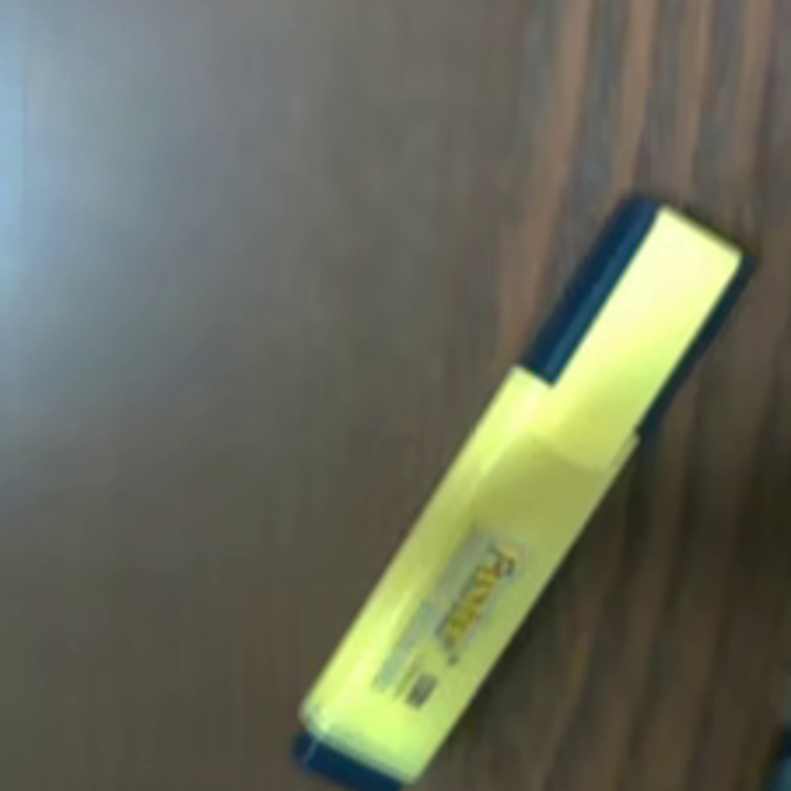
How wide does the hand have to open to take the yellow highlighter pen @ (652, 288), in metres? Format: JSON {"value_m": 0.025}
